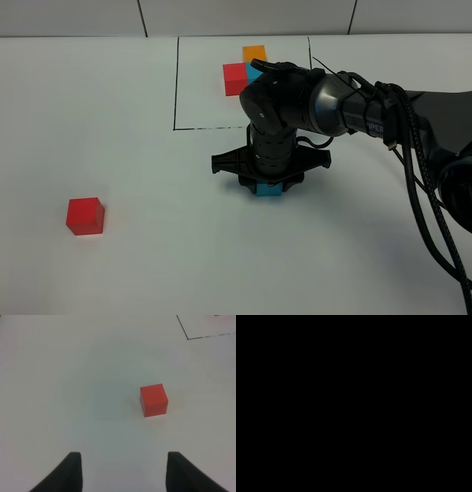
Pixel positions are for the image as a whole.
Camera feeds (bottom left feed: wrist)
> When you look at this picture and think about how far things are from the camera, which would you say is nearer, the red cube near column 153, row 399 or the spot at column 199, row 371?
the red cube near column 153, row 399
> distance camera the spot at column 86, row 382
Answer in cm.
44.6 cm
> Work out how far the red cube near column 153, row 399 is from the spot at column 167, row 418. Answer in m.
0.049 m
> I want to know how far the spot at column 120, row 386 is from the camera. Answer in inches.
17.2 in
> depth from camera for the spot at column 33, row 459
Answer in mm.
355 mm
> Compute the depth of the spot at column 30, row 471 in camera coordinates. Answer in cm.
34.4 cm
